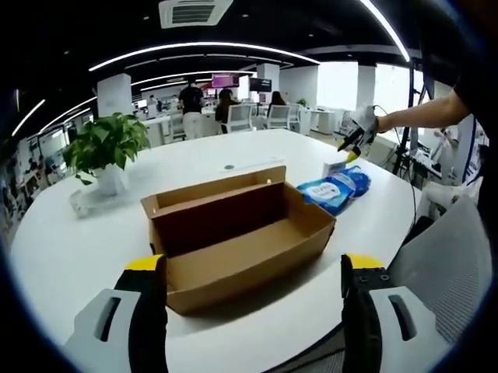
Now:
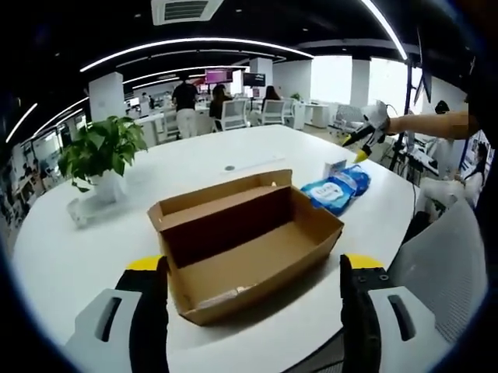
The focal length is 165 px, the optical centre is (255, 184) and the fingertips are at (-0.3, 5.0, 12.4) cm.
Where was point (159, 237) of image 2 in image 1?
[150, 224]
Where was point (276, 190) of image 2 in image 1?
[268, 185]
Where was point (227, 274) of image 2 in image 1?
[215, 265]
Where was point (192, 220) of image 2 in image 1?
[184, 209]
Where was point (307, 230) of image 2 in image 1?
[300, 226]
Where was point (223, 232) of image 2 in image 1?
[214, 224]
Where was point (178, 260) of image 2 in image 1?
[168, 249]
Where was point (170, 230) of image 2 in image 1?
[161, 218]
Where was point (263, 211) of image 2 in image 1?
[255, 206]
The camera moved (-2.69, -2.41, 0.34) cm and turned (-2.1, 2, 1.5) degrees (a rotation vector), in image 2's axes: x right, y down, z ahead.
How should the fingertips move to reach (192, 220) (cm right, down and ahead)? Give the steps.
In image 1: (184, 209)
Lens distortion: small
With the camera's turn undone = (184, 209) rotated by (2.1, -2, -1.5) degrees = (178, 205)
Parallax in y = 205 - 220 = -15 px
Pixels from centre = 205 - 184 = 21 px
Depth = (focal length * move down - pixels from centre * move ahead) / parallax = (165 * (-2.41) - 21 * 0.34) / (-15) = (-397.65 - 7.14) / (-15) = -404.79 / (-15) = 27.0 cm
Right of the camera: about -11.0 cm
Down from the camera: about 6.3 cm
Offset = (right, down, depth) - fingertips = (-11.0, 6.3, 27.0) - (-0.3, 5.0, 12.4) = (-10.7, 1.3, 14.6) cm
If I closed now, would that point be between the fingertips? no
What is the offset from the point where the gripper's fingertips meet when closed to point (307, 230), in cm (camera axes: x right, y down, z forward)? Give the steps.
In image 1: (300, 226)
Lens distortion: too large to triangulate
Depth: about 34.2 cm
Right of the camera: about 11.7 cm
Down from the camera: about 10.1 cm
Offset = (right, down, depth) - fingertips = (11.7, 10.1, 34.2) - (-0.3, 5.0, 12.4) = (12.0, 5.1, 21.8) cm
If I closed now, would that point be between the fingertips? no
